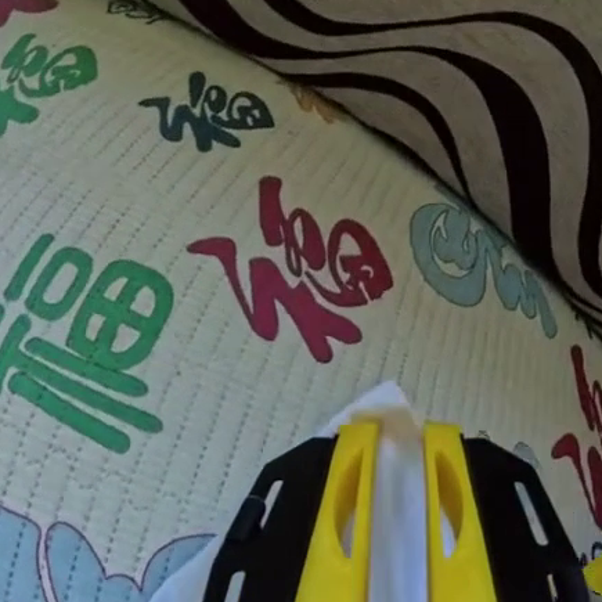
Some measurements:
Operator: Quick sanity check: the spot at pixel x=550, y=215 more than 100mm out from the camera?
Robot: yep
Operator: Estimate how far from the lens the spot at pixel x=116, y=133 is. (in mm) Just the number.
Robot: 231
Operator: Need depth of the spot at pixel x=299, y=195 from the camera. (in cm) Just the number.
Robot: 26.1
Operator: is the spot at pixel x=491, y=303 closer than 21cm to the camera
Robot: nope
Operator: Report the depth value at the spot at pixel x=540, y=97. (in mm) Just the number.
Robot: 236
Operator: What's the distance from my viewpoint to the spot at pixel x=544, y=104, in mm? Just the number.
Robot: 237
